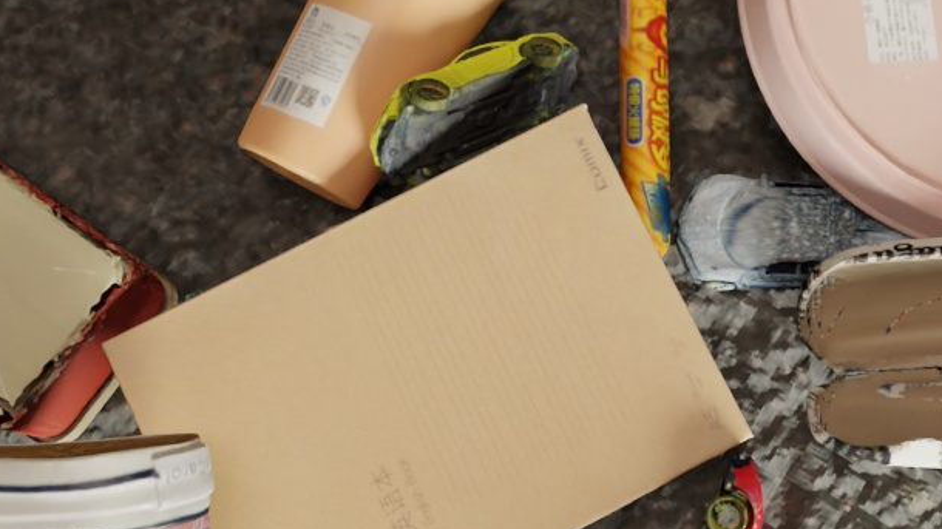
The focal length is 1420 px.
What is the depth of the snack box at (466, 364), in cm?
58.6
